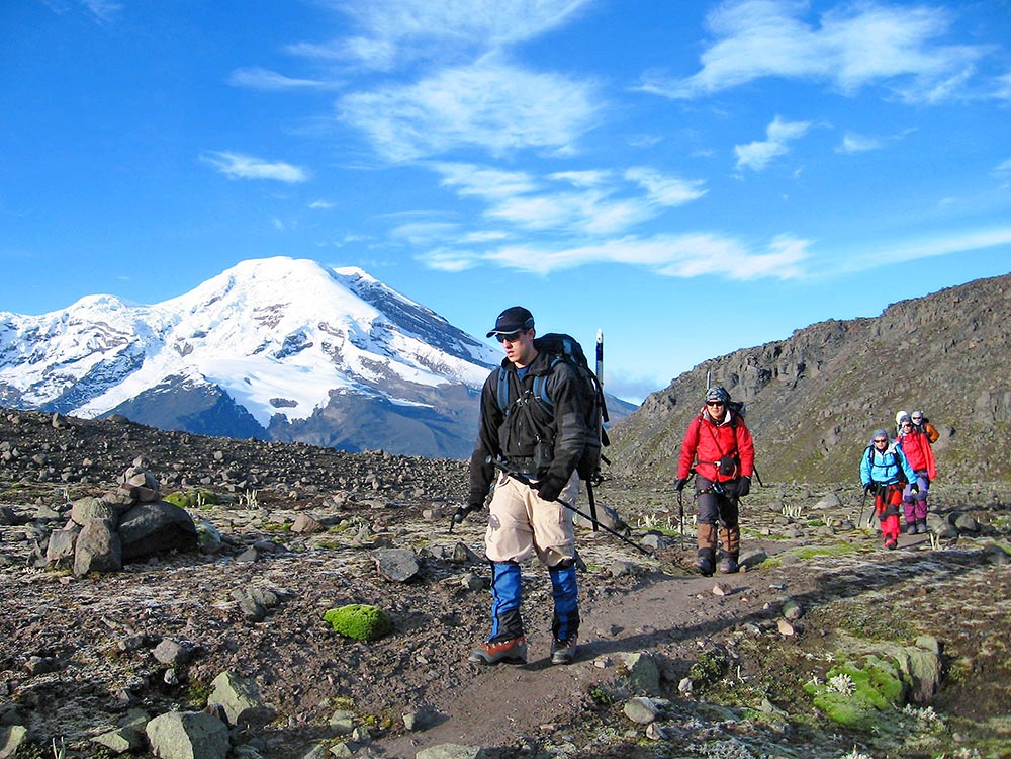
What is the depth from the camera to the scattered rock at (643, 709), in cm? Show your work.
Opposite edges: (622, 711), (658, 711)
Real span parallel to the image plane ≈ 29.5 cm
Span in pixels = 658 - 622 = 36 px
Focal length ≈ 750 px
Depth = focal length · real span / span in pixels = 750 · 29.5 / 36 = 614.6 cm
